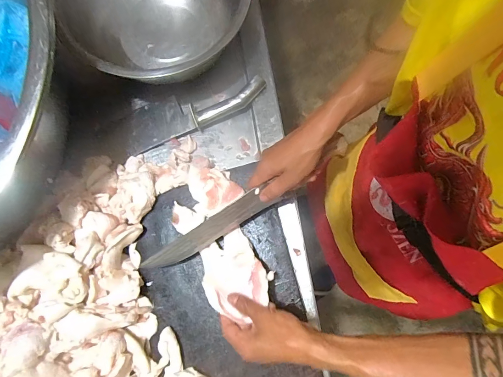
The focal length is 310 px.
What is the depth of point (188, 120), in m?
0.579
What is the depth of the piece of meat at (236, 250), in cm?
49.6
